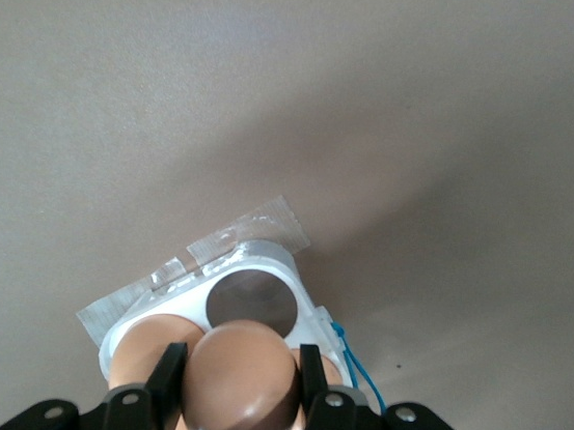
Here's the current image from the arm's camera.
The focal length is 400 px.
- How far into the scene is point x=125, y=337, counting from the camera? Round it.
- I'd say 0.17 m.
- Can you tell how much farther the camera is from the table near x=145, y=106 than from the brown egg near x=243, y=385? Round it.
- Depth difference is 0.05 m.
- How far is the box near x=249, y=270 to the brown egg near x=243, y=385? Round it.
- roughly 0.06 m
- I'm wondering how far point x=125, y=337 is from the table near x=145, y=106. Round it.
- Somewhere around 0.11 m.
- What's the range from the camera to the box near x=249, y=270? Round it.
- It's roughly 0.19 m from the lens.
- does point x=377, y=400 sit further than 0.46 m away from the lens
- No
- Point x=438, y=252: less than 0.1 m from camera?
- No
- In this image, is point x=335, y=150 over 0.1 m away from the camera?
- Yes
